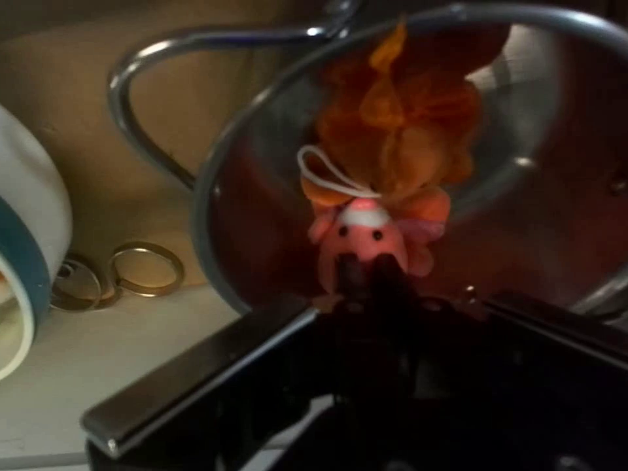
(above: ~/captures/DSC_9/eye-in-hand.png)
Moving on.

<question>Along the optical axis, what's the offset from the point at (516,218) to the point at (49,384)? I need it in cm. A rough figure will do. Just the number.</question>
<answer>3</answer>
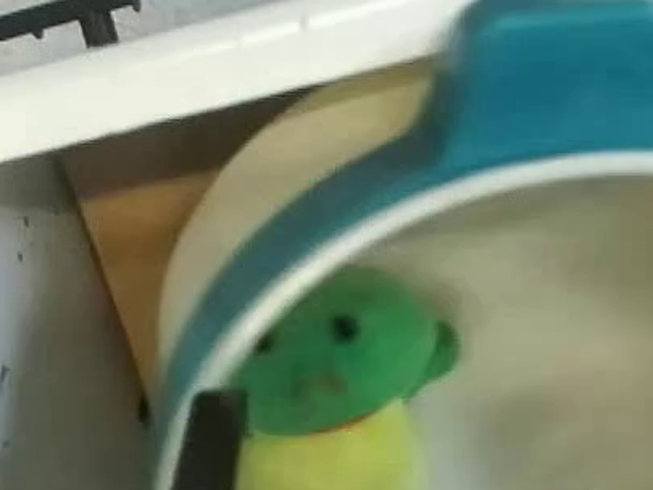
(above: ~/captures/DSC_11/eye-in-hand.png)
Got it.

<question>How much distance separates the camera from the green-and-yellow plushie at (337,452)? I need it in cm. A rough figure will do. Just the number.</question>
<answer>20</answer>
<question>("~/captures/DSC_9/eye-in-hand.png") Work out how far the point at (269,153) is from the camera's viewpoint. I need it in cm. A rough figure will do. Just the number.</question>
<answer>16</answer>
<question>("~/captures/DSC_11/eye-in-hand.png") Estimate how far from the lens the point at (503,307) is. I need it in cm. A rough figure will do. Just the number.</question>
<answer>21</answer>
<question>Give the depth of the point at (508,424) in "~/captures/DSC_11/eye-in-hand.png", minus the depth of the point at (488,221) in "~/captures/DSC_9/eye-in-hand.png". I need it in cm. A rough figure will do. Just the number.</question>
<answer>4</answer>
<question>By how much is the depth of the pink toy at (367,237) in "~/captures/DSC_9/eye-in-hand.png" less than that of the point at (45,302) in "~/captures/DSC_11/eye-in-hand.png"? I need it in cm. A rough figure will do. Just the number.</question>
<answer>7</answer>
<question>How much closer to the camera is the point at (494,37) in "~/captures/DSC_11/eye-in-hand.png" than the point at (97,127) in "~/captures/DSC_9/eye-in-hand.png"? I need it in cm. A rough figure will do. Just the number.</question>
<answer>3</answer>
